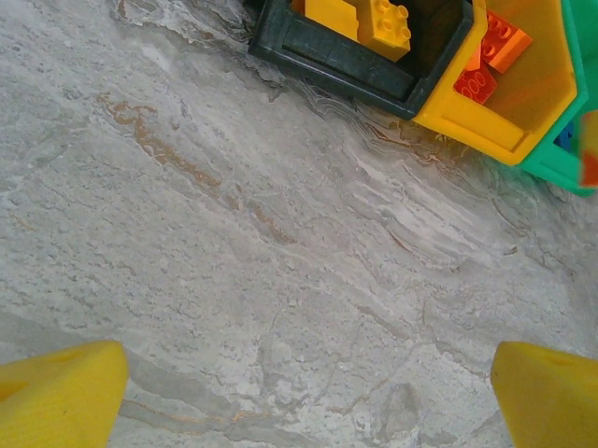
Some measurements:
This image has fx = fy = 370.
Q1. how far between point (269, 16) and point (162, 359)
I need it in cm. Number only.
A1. 17.5

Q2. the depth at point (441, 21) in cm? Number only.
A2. 23.0

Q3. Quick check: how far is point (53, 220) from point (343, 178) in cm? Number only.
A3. 16.3

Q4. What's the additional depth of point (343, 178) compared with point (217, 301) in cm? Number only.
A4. 5.9

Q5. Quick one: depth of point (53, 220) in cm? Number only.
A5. 15.7

